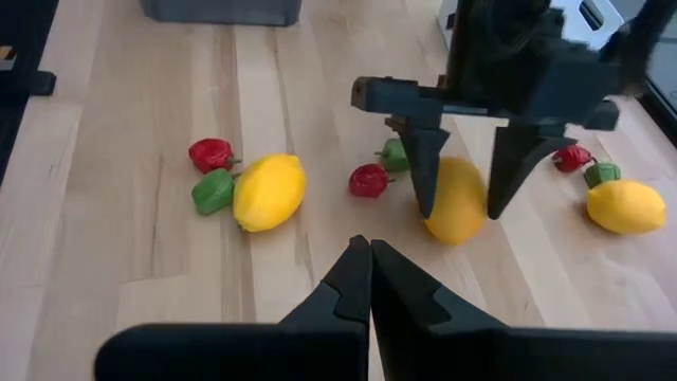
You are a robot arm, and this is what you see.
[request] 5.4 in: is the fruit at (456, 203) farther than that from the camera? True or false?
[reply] True
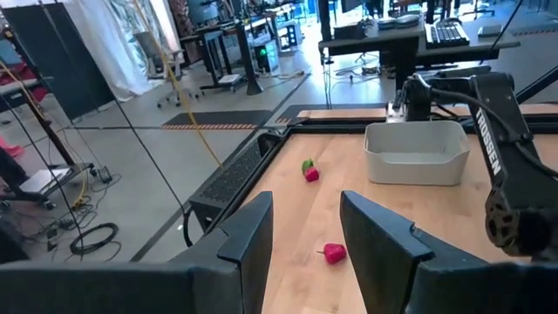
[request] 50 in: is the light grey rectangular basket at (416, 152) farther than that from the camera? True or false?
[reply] False
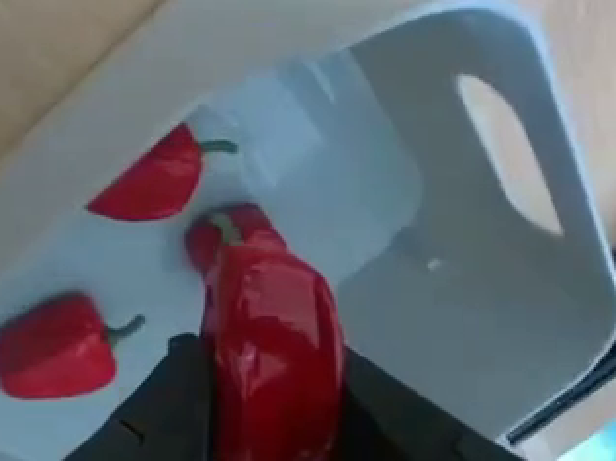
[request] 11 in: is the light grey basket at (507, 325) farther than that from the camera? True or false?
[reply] False
